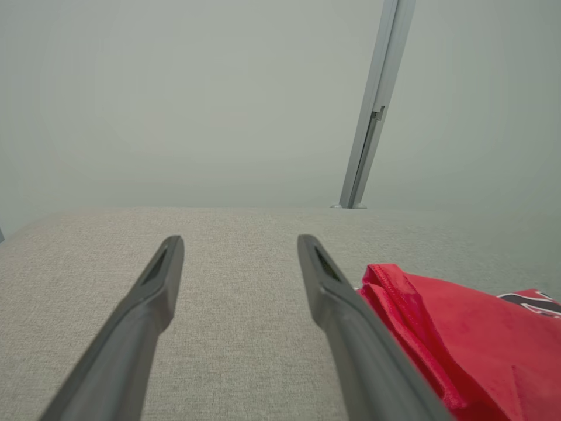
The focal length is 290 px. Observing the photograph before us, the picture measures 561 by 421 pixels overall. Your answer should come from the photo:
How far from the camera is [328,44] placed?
2.143ft

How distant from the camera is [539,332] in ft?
0.693

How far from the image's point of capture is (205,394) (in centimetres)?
19.2

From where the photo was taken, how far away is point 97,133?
2.099 feet

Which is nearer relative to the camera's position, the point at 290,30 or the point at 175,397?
the point at 175,397

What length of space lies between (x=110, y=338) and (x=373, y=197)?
2.809ft

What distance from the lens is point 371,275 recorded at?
9.58 inches

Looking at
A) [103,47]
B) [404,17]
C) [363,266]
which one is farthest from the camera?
[404,17]

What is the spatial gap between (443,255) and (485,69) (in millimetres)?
599

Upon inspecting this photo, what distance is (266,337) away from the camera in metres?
0.239

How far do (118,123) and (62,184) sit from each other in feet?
0.751

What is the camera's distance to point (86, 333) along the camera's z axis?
8.64 inches

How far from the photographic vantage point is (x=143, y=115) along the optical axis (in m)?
0.644

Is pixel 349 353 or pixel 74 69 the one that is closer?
pixel 349 353

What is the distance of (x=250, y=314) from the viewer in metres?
0.258

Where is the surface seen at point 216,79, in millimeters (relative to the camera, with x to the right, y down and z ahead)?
(-143, -294, 641)

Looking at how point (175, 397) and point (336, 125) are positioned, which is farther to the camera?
point (336, 125)

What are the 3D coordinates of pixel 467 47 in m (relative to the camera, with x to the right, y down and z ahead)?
(0.431, -0.377, 0.705)

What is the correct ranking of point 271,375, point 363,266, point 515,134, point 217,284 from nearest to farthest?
point 271,375 < point 217,284 < point 363,266 < point 515,134

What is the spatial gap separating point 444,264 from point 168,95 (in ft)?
2.042

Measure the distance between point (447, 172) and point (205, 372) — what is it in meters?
0.861

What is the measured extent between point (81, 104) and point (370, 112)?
0.683m

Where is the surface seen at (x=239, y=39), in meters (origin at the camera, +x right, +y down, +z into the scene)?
(-0.087, -0.367, 0.616)
